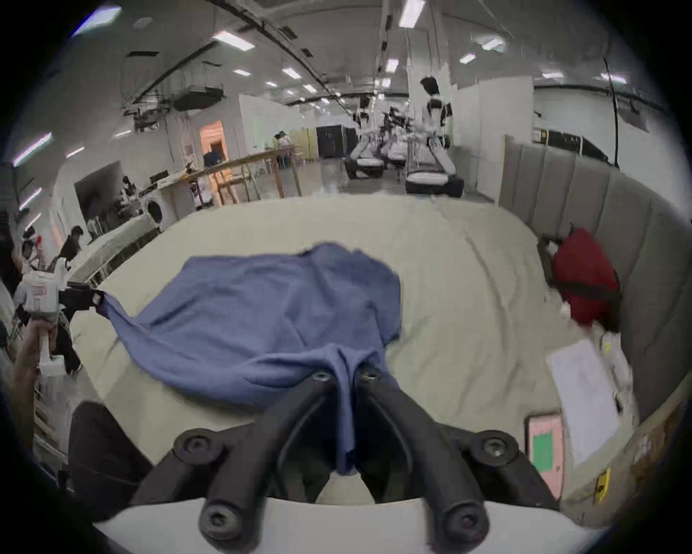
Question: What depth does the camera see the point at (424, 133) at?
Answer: 178.9cm

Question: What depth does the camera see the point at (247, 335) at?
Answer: 31.2cm

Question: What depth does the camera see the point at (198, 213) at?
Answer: 113.6cm

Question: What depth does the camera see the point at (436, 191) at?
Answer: 202.7cm

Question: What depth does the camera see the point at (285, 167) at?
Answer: 581.4cm

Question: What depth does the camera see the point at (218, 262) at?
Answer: 52.8cm

